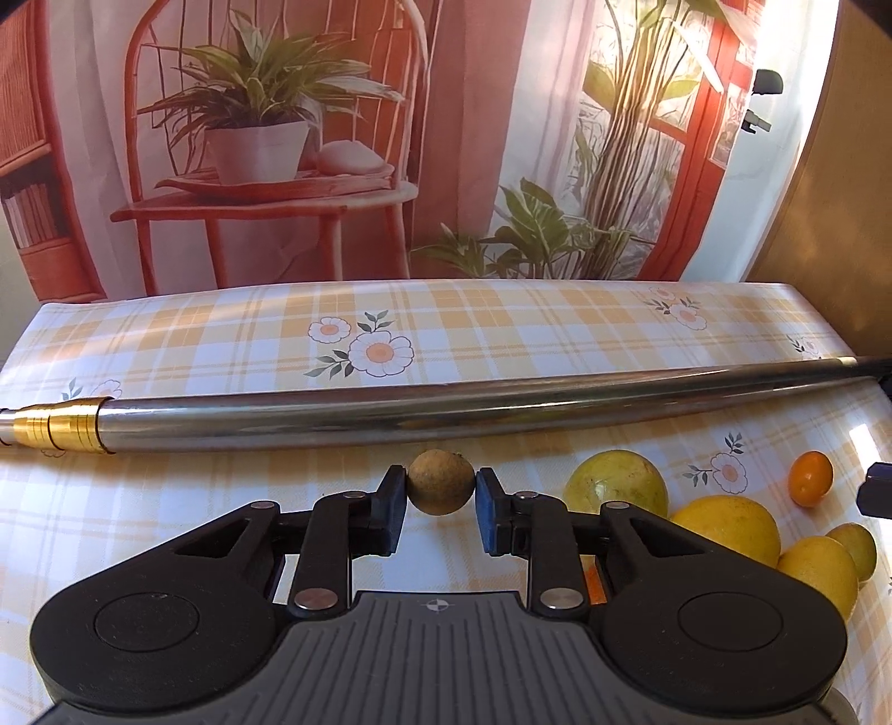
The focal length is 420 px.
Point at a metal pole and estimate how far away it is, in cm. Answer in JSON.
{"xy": [397, 414], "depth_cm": 18.8}
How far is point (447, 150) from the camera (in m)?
0.497
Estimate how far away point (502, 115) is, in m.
0.464
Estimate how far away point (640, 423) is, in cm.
22.7
